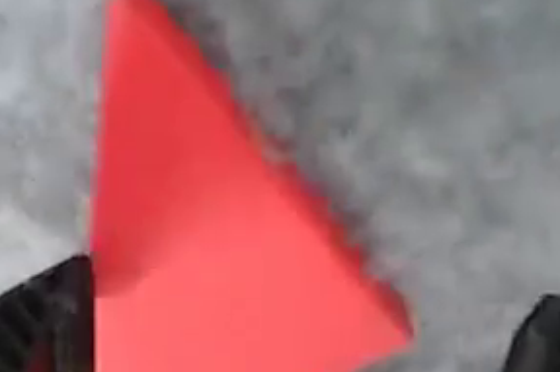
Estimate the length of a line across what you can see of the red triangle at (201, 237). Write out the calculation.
Real span ~ 4.0 cm
Edge pixels: (90, 228), (360, 252)
Apparent span = sqrt((360 - 90)**2 + (252 - 228)**2) = 271 px
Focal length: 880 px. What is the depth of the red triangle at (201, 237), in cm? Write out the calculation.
Depth = focal length * real span / apparent span = 880 * 4.0 / 271 = 13.0 cm
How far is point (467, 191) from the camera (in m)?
0.12
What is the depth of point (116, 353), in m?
0.13
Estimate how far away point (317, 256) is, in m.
0.12
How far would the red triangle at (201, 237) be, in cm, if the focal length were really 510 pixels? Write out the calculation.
Depth = focal length * real span / apparent span = 510 * 4.0 / 271 = 7.5 cm
